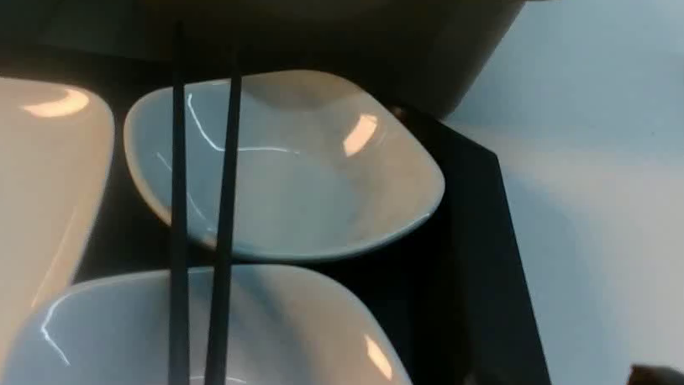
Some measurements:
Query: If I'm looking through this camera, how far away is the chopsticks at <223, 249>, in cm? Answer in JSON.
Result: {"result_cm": 27.5}
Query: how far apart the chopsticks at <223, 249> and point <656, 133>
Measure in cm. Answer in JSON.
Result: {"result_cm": 28.6}
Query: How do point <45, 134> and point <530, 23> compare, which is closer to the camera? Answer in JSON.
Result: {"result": "point <45, 134>"}
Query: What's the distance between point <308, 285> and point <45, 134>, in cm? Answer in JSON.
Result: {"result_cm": 15.5}
